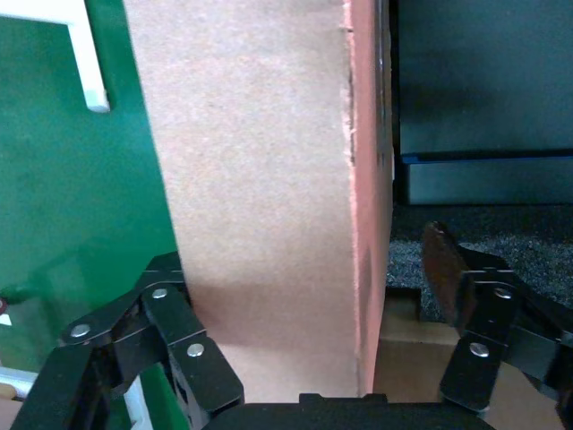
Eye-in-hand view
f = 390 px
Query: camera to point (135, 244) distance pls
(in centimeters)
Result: 135.6
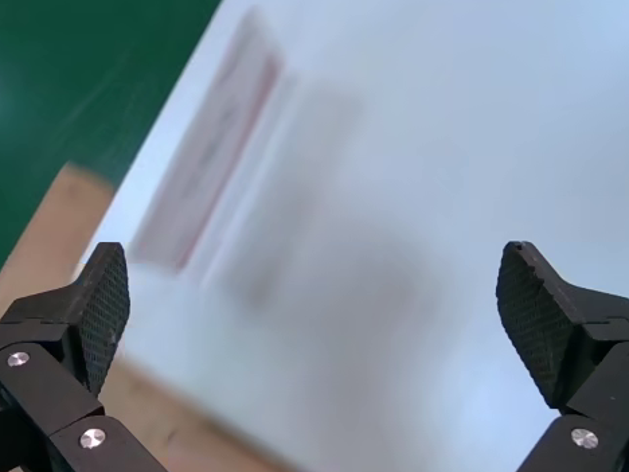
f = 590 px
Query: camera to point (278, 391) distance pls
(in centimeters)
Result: 38.3
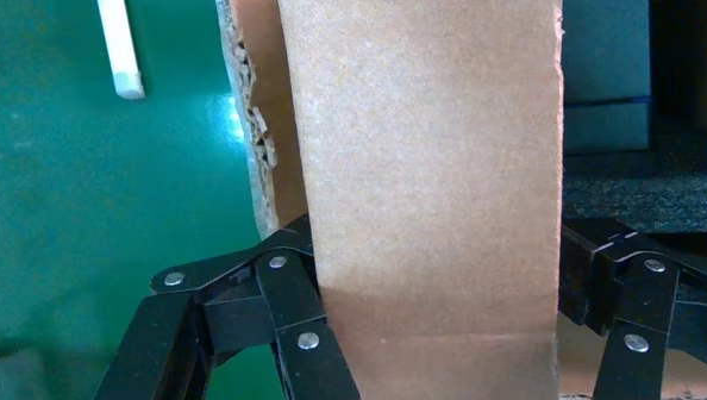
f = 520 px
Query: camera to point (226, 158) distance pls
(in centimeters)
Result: 128.5
